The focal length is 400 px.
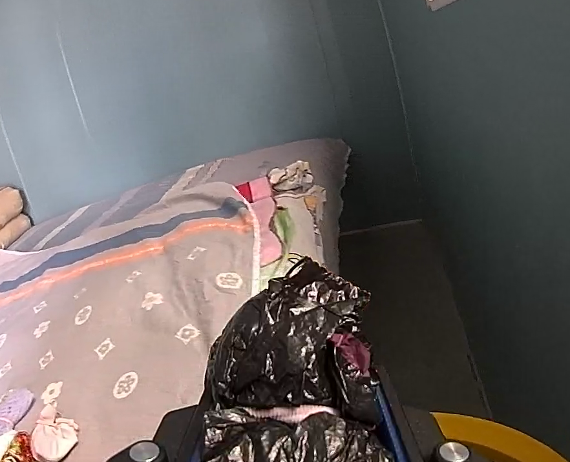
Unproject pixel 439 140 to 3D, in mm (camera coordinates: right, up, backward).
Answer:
(418, 255, -1016)

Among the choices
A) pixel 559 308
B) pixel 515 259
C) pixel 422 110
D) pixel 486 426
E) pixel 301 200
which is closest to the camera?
pixel 486 426

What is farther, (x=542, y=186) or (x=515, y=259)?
(x=515, y=259)

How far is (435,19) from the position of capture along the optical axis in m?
0.70

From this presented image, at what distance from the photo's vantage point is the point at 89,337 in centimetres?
61.8

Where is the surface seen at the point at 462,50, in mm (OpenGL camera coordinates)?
(304, 327, -596)

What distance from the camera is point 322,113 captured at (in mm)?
1631

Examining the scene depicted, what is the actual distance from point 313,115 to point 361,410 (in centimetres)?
165.0

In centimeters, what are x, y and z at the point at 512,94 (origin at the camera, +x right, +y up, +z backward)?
(29.1, 18.7, -43.6)

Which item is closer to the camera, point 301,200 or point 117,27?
point 301,200

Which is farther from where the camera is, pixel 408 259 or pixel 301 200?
pixel 408 259

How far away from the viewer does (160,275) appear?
2.367ft

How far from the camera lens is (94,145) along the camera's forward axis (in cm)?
182.7

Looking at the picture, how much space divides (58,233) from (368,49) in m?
1.54

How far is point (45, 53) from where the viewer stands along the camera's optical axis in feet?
5.38

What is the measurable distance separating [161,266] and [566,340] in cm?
69.8

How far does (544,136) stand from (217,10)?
151.6 cm

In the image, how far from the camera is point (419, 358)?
3.282ft

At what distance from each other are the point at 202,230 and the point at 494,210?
0.57m

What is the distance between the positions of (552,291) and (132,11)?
1.86m

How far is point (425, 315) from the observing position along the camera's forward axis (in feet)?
3.76

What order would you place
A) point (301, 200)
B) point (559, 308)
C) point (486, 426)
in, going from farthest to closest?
point (301, 200) → point (559, 308) → point (486, 426)

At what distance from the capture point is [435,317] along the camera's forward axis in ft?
3.70
